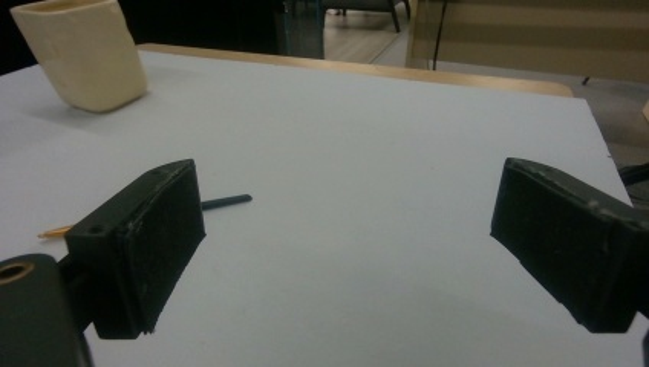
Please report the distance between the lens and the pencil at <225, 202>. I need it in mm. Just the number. 257
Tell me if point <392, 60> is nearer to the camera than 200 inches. yes
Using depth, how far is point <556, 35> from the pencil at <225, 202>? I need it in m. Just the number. 1.540
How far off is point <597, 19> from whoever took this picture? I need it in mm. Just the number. 1208
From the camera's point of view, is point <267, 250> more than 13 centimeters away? yes
